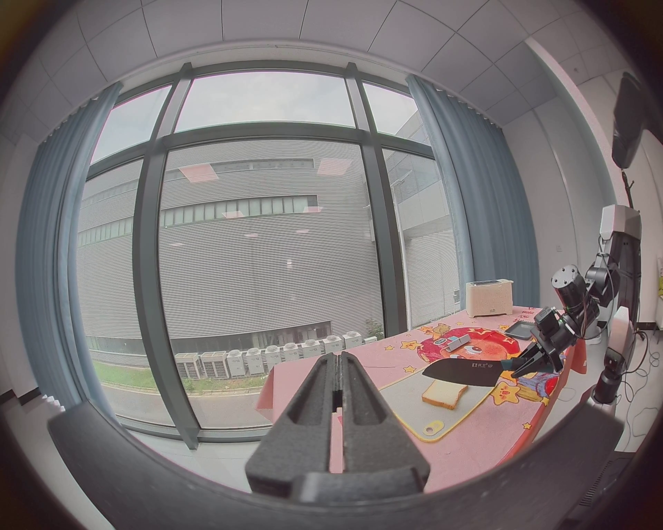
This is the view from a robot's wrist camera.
### Find the distance between pixel (251,263) and the camera. Answer in centimetres. A rough figure will do.
98

### Distance of pixel (203,376) from the lens? Answer in centimetres. A rough figure will do.
86

### Depth to pixel (297,304), please. Answer in centimetres. A rough figure will do.
104

### Please estimate how far pixel (251,263) lies from pixel (240,181). Answer in centimetres. A rough figure will do.
52

### How far apart are pixel (203,376) and pixel (334,274) in real space, point to point? Answer in centimetres. A rough figure will do.
108

### Tell me if pixel (334,274) is nearer to the camera than 300 centimetres. Write 1 for yes and 0 for no.
1

